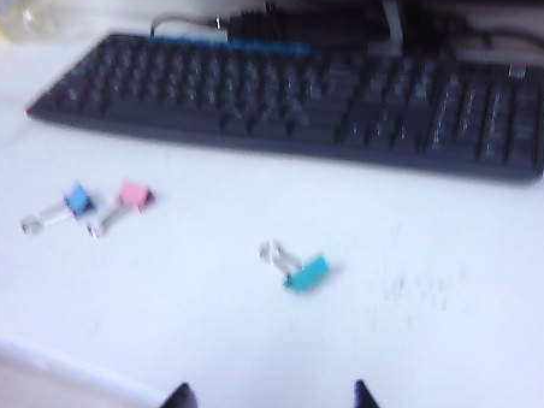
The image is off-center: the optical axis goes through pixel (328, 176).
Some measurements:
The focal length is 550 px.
Q1. Please provide the x, y, z coordinates, in cm, of the teal clip in a frame centered at the closed fingertips of the gripper and aligned with the camera (x right, y down, z forward).
A1. [-0.7, 2.0, 22.2]

